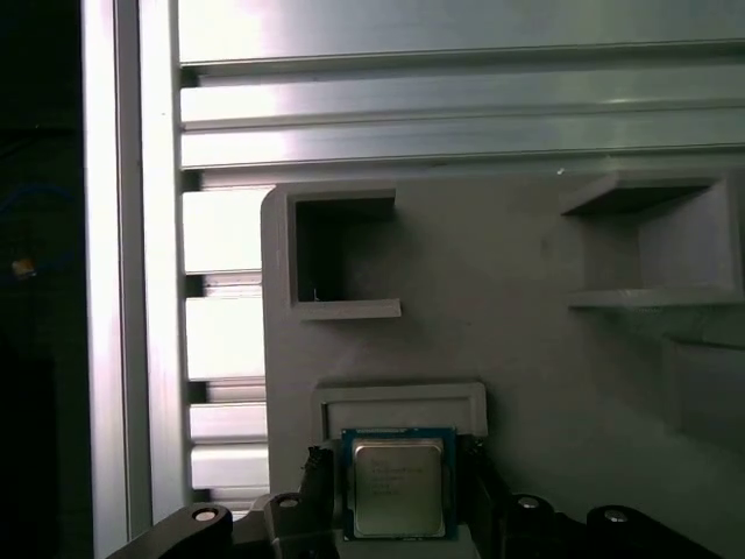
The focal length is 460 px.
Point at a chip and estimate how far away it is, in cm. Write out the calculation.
Position in the image: (399, 468)
Opposite edges: (347, 483), (451, 483)
Apparent span = 451 - 347 = 104 px
Actual span ≈ 3.4 cm
Distance from the camera = focal length · actual span / apparent span = 460 · 3.4 / 104 = 15.0 cm
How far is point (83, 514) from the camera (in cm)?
102.1
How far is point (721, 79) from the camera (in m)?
0.173
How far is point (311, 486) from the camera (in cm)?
12.2
